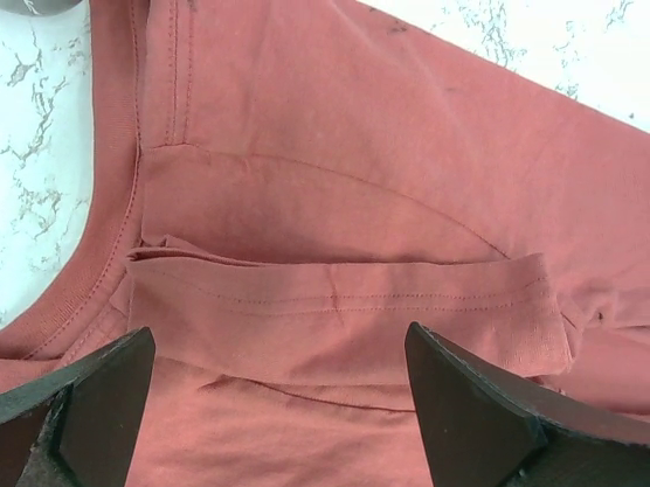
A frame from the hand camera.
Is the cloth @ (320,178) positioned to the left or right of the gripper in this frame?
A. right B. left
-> A. right
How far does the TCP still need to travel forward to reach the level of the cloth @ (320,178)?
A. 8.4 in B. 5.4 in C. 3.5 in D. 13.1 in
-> C. 3.5 in
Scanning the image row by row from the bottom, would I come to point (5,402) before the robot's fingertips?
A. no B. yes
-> B. yes
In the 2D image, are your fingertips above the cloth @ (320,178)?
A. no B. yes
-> A. no
